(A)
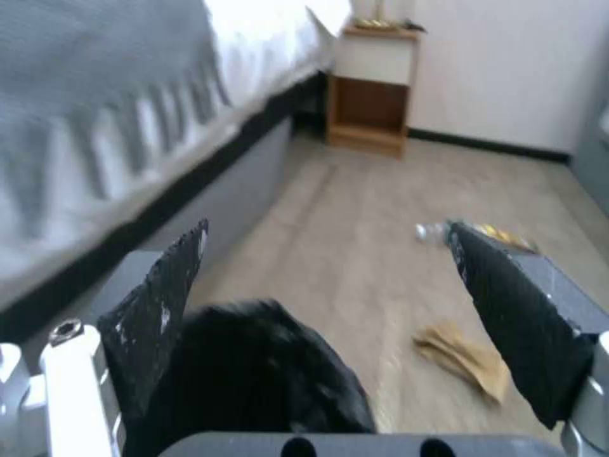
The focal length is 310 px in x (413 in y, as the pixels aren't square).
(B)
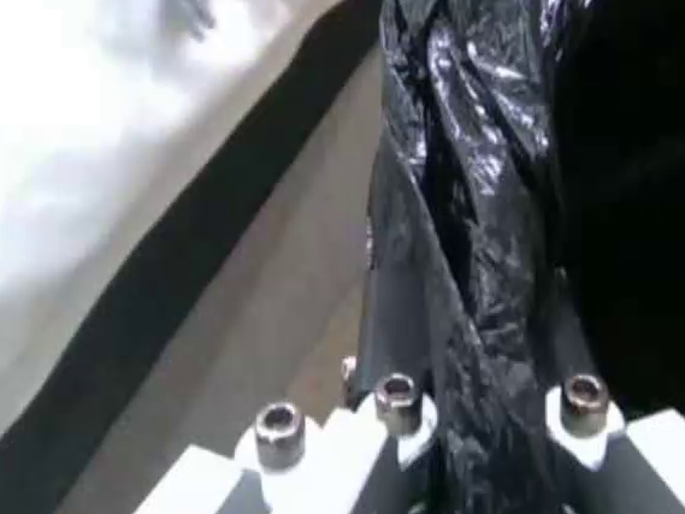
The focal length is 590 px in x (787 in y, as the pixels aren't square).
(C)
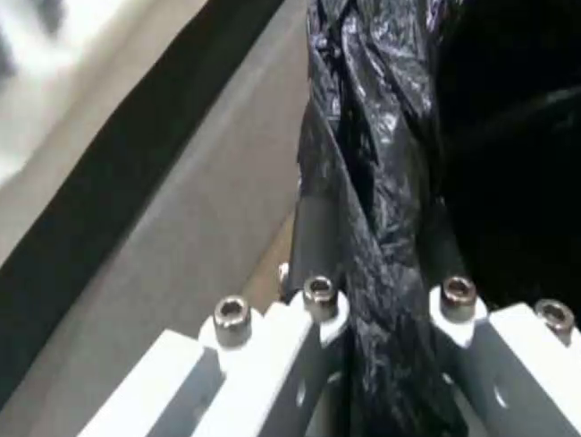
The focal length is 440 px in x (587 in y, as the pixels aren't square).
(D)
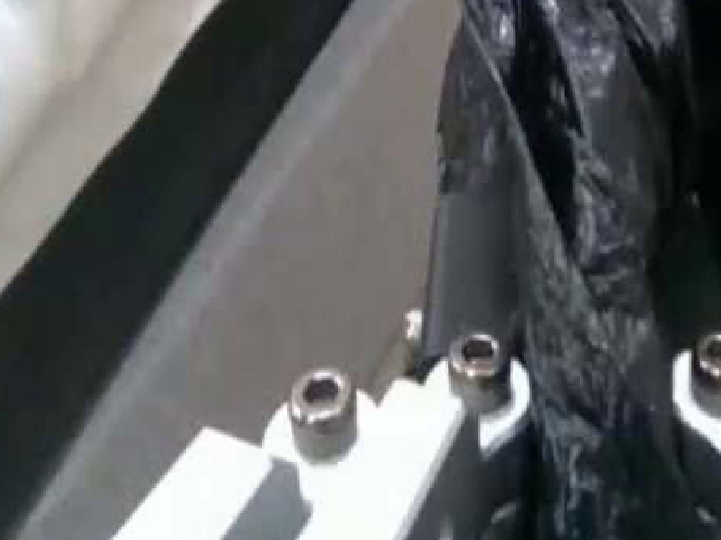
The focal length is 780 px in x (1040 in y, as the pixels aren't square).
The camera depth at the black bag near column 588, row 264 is 98 millimetres.
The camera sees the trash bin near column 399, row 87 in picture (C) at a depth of 106 millimetres.
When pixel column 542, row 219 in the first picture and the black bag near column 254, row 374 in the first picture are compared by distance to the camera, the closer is the black bag near column 254, row 374 in the first picture.
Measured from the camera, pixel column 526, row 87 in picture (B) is 109 millimetres away.
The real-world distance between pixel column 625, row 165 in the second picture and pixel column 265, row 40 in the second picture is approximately 206 millimetres.
